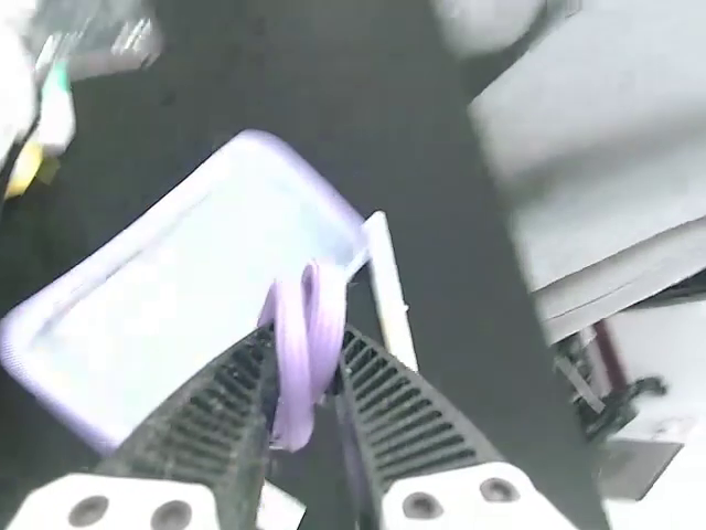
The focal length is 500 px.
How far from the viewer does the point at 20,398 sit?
26.6 cm

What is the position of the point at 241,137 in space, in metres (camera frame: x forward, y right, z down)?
(0.384, -0.081, -0.095)

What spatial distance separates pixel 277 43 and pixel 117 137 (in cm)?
16.8

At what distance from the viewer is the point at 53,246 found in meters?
0.295

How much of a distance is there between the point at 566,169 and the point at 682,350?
1228 millimetres

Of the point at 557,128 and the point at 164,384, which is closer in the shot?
the point at 164,384

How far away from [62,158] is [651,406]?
178.2 cm

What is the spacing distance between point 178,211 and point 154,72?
10.7 cm

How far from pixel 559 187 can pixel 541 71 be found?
0.140 meters

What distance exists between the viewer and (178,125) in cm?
36.0

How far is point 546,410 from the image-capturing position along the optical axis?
1.605 feet

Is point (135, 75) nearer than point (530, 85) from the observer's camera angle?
Yes

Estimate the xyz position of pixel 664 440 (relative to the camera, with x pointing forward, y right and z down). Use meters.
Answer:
(1.402, 0.895, 0.505)

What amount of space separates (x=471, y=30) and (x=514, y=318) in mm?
367

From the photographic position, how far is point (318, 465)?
1.133 ft

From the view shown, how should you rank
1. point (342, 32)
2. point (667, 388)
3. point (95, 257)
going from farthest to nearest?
point (667, 388) > point (342, 32) > point (95, 257)

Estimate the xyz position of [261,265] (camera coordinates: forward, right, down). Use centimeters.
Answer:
(36.2, -6.1, 0.4)

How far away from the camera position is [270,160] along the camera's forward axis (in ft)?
1.281

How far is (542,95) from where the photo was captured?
0.597 m

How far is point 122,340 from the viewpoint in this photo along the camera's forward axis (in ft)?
0.982

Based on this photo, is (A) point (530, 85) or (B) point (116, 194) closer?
(B) point (116, 194)

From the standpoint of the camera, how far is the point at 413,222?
464 millimetres

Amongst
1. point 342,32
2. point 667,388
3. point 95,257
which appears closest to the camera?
point 95,257
